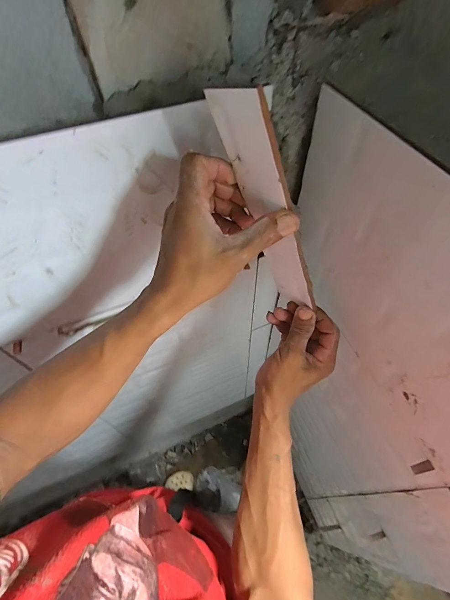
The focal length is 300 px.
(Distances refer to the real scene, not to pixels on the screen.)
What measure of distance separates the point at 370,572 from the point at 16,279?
1.40 meters

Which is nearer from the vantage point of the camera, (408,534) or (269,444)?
(269,444)

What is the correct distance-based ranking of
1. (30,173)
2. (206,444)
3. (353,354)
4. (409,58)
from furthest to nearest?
1. (206,444)
2. (353,354)
3. (409,58)
4. (30,173)

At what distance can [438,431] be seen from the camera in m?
0.31

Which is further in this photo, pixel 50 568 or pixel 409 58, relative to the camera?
pixel 409 58

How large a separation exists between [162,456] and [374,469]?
1054mm

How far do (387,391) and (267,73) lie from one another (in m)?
0.40

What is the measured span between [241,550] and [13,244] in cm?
41.6

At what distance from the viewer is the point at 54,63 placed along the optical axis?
0.931 ft

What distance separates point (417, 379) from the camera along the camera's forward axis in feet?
1.02

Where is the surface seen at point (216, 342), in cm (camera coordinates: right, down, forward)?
(-1.9, 9.8, 69.8)

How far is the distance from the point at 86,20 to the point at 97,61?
27mm

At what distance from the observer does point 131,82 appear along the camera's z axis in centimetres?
29.4

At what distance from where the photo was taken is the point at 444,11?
28.3 cm

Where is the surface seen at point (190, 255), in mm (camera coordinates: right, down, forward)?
(-28, -36, 248)

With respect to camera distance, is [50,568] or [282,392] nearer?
[50,568]

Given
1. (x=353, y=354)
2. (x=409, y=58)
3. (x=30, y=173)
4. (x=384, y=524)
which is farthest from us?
(x=384, y=524)

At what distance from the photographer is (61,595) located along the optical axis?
19.1 cm

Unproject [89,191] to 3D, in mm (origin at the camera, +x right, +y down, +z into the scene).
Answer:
(-135, -108, 301)

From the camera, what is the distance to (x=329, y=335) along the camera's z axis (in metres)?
0.36

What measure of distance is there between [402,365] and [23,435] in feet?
1.24

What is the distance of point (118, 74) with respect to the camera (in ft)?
0.93

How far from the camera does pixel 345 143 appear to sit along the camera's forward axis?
302 millimetres
